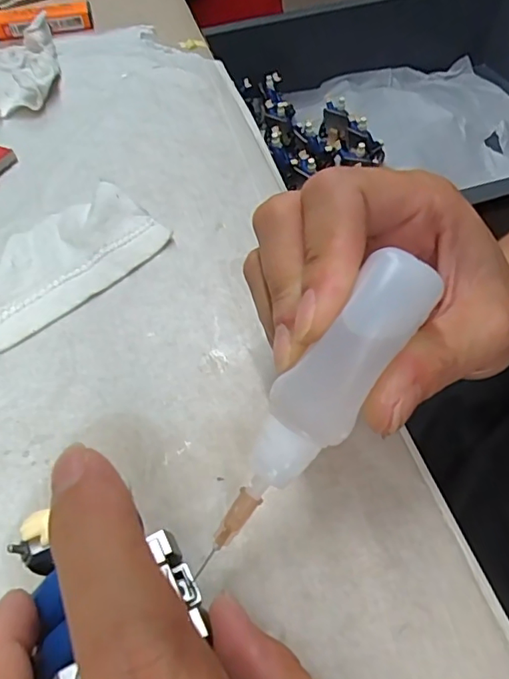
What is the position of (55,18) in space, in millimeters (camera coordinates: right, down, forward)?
(-141, -227, 360)

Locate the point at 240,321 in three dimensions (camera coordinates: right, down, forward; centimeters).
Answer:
(-0.6, -0.7, 20.7)

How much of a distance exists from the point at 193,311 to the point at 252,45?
1.985 feet

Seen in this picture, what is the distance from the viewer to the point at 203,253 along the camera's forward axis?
9.02 inches

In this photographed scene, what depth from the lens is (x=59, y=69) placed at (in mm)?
326

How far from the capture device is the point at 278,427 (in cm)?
13.3

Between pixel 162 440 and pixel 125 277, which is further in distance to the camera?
pixel 125 277

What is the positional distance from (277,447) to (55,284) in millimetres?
132

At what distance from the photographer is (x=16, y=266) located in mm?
219

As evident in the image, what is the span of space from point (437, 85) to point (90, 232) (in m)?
0.728

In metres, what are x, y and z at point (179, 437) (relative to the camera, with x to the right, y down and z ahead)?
(-0.026, 0.033, 0.175)

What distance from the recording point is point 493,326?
149 millimetres

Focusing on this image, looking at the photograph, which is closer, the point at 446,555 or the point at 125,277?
the point at 446,555

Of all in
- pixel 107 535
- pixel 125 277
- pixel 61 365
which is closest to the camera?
pixel 107 535

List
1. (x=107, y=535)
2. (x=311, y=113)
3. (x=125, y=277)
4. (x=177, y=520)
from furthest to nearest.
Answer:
(x=311, y=113), (x=125, y=277), (x=177, y=520), (x=107, y=535)

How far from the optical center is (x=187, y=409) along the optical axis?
7.15 inches

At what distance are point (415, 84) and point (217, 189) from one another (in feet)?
2.130

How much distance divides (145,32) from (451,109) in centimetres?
47.6

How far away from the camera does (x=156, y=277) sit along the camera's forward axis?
0.220m

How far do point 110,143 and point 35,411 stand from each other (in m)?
0.163

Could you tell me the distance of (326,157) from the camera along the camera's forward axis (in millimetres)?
638

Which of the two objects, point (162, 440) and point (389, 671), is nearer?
point (389, 671)

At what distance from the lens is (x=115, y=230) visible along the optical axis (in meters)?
0.232
